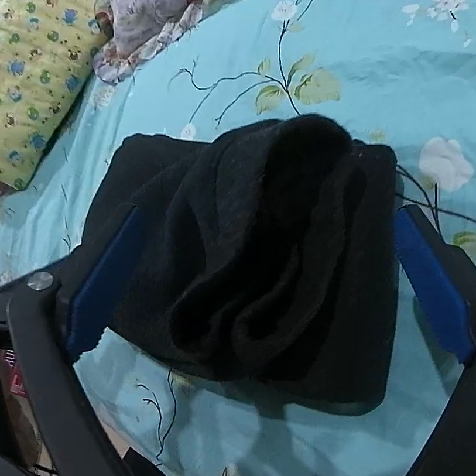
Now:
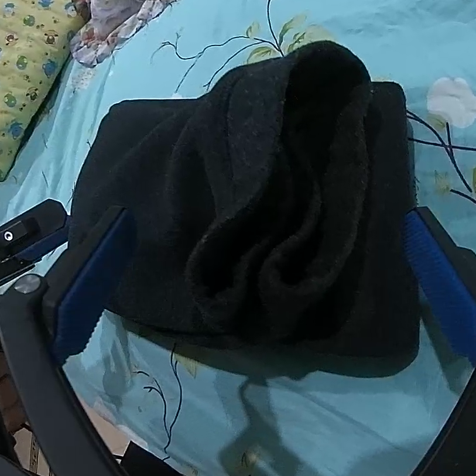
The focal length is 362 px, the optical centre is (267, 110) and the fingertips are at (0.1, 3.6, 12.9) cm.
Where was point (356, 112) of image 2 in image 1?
[337, 183]
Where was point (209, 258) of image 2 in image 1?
[189, 309]
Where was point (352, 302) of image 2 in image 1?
[320, 353]
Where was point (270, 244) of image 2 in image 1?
[244, 301]
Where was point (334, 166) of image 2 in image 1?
[313, 231]
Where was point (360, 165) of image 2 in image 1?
[336, 233]
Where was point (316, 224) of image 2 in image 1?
[290, 283]
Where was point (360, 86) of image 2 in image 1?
[344, 156]
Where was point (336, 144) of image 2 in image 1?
[317, 210]
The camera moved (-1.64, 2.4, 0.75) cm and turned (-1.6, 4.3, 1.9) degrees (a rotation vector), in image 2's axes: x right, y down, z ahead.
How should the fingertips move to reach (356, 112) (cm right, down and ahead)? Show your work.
Same point in image 1: (337, 183)
Lens distortion: small
Corrected for the turn = (337, 183) rotated by (1.6, -4.3, -1.9) degrees = (311, 170)
Disparity in y = 170 - 112 = 58 px
Pixels from centre = 170 - 110 = 60 px
Depth = (focal length × move down - pixels from centre × move ahead) / disparity = (362 × 2.4 - 60 × 0.75) / 58 = (868.8 - 45) / 58 = 823.8 / 58 = 14.2 cm
Right of the camera = (x - centre x) × depth / focal length = (356 - 267) × 14.2 / 362 = 3.5 cm
Down from the camera = (y - centre y) × depth / focal length = (112 - 110) × 14.2 / 362 = 0.1 cm
From the fingertips = (right, down, depth) - fingertips = (3.5, 0.1, 14.2) - (0.1, 3.6, 12.9) = (3.4, -3.5, 1.3) cm
Between the fingers? no
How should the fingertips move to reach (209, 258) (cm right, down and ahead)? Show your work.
Same point in image 1: (189, 309)
Lens distortion: too large to triangulate
Depth by eye ≈ 11.3 cm
Right of the camera ≈ -2.0 cm
Down from the camera ≈ 5.0 cm
From the fingertips = (right, down, depth) - fingertips = (-2.0, 5.0, 11.3) - (0.1, 3.6, 12.9) = (-2.1, 1.4, -1.6) cm
Between the fingers? maybe
